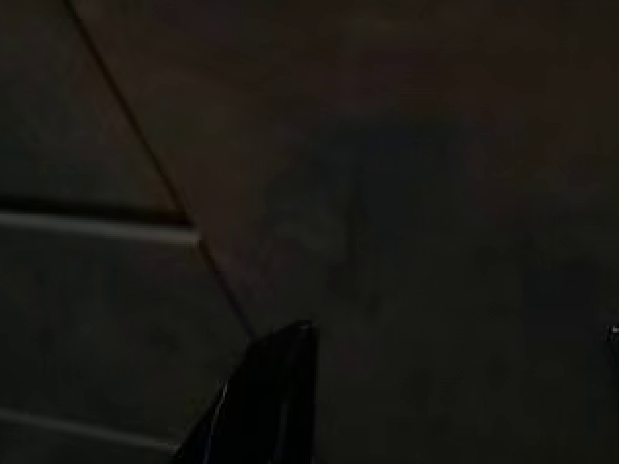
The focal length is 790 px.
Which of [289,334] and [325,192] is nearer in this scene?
[289,334]

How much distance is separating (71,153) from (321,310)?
0.381ft

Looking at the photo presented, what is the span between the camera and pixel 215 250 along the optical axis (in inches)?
12.73

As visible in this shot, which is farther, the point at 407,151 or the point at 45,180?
the point at 45,180

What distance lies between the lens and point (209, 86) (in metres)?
0.251

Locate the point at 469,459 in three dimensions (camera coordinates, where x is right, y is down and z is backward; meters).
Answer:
(0.082, 0.117, -0.396)

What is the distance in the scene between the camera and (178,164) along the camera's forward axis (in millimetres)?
287

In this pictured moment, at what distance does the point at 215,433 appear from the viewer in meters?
0.084

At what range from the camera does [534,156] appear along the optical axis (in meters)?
0.226

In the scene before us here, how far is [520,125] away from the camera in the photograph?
0.219 metres

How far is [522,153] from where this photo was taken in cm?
22.6

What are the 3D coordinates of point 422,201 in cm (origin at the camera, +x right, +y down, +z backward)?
(3.8, -1.0, -25.8)

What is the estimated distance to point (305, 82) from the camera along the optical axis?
235mm

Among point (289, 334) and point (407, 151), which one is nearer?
point (289, 334)

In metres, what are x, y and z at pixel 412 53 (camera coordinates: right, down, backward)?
(0.028, -0.049, -0.213)

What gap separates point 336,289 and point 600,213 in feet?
0.384

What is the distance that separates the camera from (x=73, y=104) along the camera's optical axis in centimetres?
28.2

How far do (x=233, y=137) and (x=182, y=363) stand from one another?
0.185 meters

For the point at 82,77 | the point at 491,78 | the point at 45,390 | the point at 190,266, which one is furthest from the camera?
the point at 45,390

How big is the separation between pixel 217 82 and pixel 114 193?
8.9 cm

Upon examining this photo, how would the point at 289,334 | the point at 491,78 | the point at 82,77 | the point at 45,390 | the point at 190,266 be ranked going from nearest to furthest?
the point at 289,334 < the point at 491,78 < the point at 82,77 < the point at 190,266 < the point at 45,390

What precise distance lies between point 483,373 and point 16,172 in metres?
0.209

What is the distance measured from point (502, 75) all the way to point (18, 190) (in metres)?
0.218
